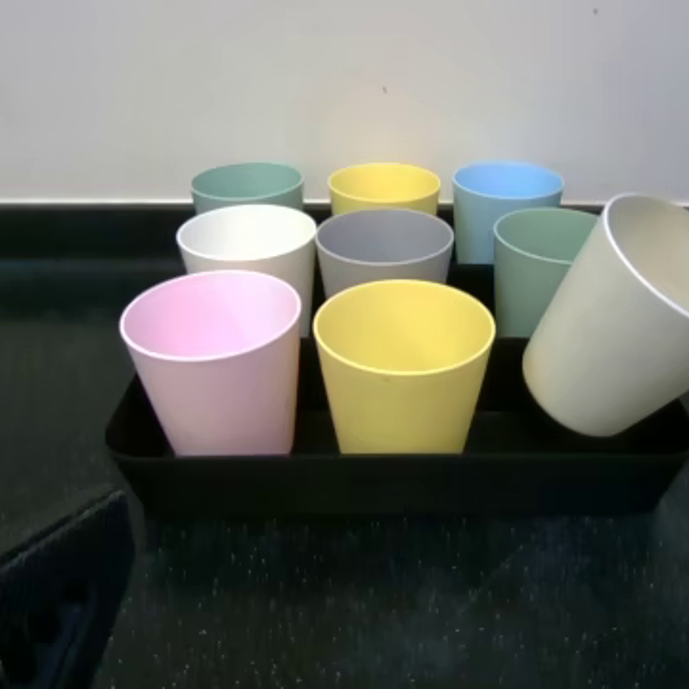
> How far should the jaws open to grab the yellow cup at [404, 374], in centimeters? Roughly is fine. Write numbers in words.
seven centimetres
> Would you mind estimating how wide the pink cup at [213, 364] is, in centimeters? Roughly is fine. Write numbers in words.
seven centimetres
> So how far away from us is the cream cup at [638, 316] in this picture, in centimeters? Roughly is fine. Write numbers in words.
twenty-two centimetres
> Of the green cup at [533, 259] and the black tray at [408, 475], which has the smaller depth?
the black tray
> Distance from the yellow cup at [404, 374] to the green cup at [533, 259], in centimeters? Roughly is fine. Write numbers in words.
twelve centimetres
